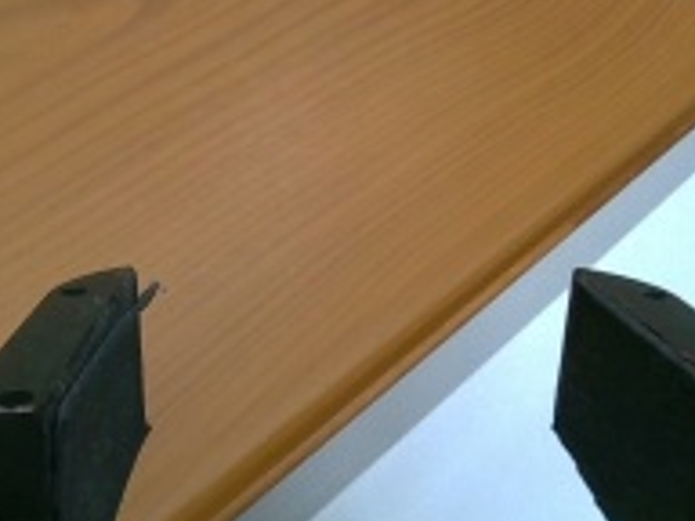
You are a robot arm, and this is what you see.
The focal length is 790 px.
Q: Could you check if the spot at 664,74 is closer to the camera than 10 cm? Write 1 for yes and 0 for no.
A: 0
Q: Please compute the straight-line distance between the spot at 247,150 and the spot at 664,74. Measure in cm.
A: ~12.8 cm
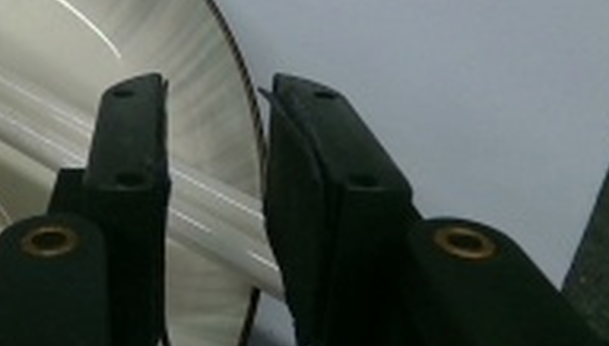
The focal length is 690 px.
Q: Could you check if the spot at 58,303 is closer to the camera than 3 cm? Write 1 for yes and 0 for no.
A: 0
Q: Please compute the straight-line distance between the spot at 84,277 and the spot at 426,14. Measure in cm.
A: ~15.7 cm
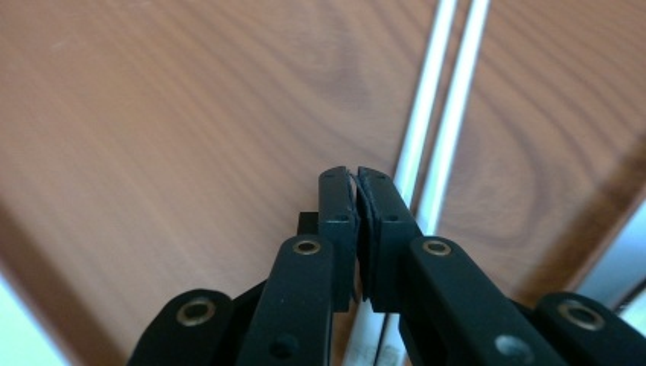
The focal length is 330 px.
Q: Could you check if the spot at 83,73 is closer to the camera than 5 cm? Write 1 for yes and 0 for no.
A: 0
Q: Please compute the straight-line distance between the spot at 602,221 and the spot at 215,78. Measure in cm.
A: ~14.4 cm
